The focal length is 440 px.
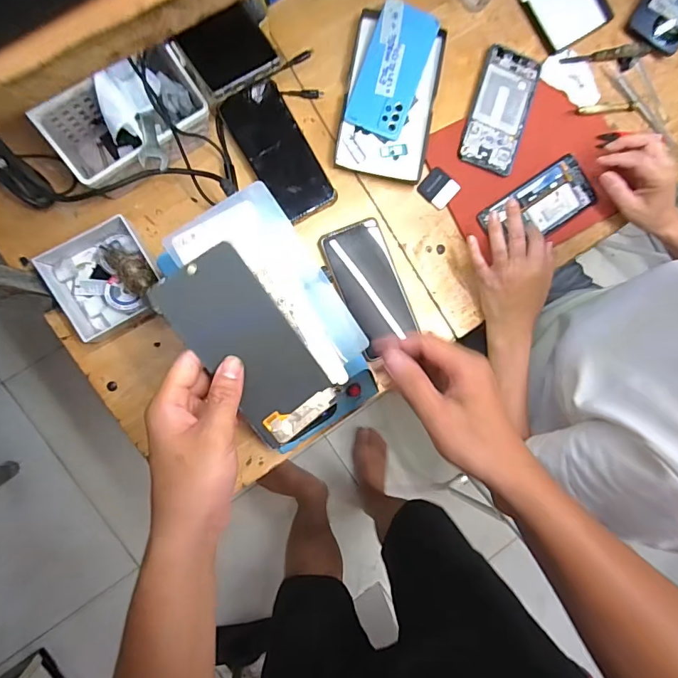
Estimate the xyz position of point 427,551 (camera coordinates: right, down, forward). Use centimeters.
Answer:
(13.3, 31.9, 66.9)

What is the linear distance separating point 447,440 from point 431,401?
30 millimetres

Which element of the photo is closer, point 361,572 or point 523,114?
point 523,114

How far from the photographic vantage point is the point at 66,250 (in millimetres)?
494

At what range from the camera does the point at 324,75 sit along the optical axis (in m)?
0.530

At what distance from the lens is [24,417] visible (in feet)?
3.855

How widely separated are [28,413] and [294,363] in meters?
1.133

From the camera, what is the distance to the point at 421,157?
54.2cm

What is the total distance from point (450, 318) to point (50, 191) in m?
0.486

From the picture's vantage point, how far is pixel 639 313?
473mm

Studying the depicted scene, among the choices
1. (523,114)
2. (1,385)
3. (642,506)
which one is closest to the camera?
(642,506)

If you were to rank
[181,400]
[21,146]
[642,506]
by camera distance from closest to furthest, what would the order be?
[181,400] → [642,506] → [21,146]

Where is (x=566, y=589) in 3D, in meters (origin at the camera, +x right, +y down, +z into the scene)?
(0.172, 0.189, 0.335)

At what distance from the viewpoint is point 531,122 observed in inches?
21.92

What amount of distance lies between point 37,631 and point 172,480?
4.214 ft

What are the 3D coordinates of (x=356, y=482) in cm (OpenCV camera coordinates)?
(4.8, 40.0, 124.0)

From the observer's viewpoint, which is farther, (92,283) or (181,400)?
(92,283)

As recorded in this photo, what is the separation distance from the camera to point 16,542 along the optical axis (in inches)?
47.35

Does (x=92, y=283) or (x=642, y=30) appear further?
(x=642, y=30)

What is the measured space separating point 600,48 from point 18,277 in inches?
29.16

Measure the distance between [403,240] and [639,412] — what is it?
315mm

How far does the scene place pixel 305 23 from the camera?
20.61 inches

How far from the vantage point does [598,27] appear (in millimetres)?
564
